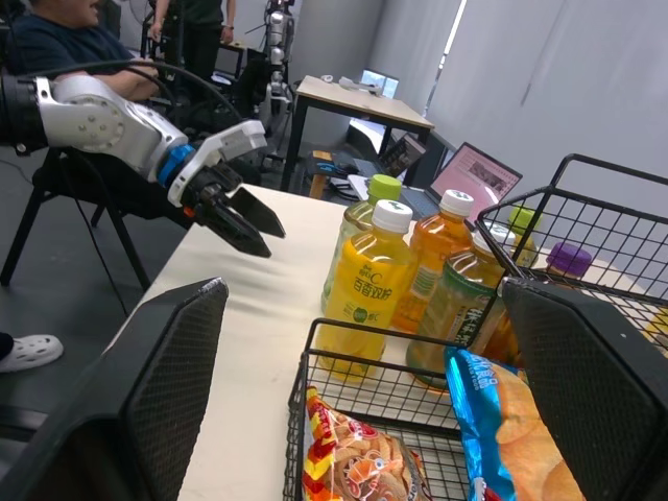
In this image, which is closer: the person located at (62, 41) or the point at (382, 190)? It looks like the point at (382, 190) is nearer.
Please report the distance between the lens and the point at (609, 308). I'd estimate 3.0 inches.
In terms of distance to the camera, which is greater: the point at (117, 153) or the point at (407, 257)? The point at (117, 153) sits farther back.
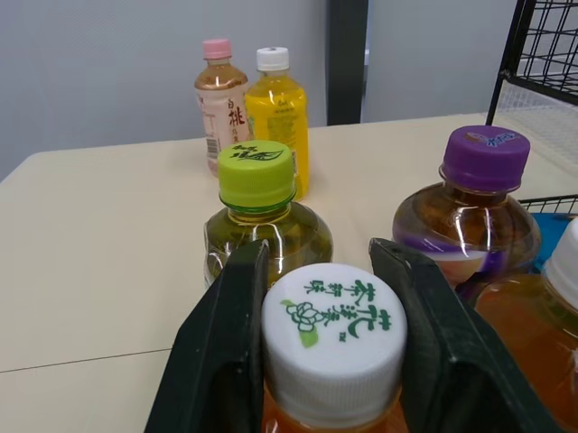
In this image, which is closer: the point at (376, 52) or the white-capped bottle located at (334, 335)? It looks like the white-capped bottle located at (334, 335) is nearer.
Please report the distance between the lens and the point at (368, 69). I'd estimate 27.8 inches.
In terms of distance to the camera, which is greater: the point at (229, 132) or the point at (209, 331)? The point at (229, 132) sits farther back.
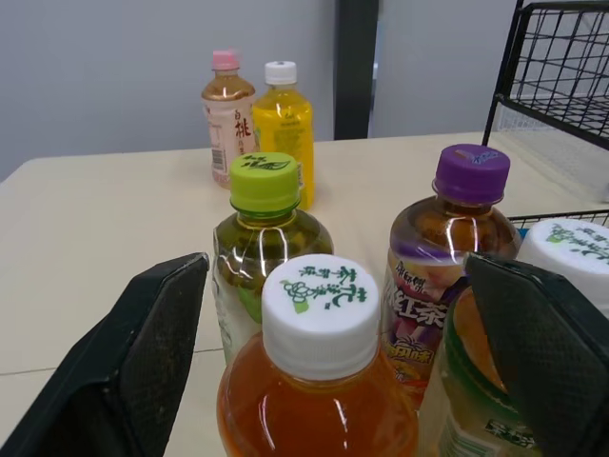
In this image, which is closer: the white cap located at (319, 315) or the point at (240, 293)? It looks like the white cap located at (319, 315) is nearer.
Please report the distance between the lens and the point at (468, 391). I'd estimate 4.8 inches.
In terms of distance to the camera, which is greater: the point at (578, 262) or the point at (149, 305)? The point at (578, 262) sits farther back.
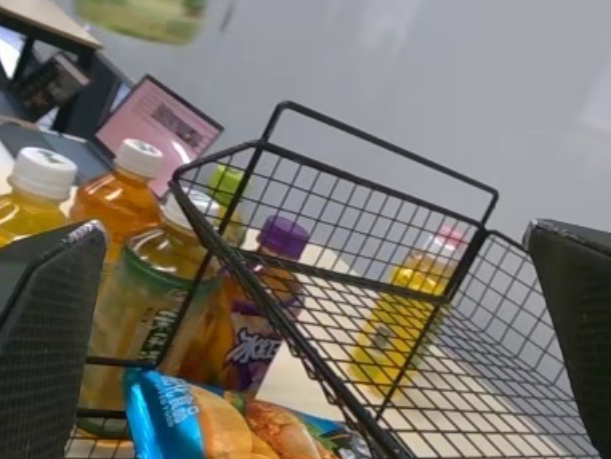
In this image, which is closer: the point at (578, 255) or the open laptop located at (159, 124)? It looks like the point at (578, 255) is nearer.
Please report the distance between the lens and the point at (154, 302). I'd estimate 14.1 inches.
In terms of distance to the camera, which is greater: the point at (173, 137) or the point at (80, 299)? The point at (173, 137) sits farther back.
